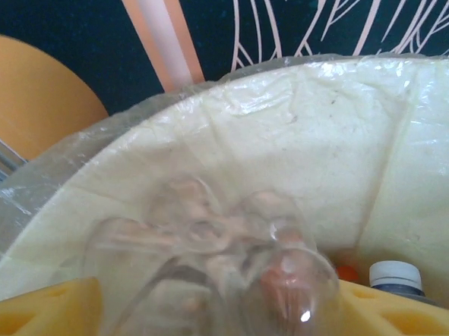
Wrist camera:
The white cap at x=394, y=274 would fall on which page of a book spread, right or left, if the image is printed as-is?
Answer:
Right.
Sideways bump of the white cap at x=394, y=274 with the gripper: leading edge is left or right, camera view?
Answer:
Right.
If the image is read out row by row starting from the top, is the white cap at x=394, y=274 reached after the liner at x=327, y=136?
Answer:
Yes.
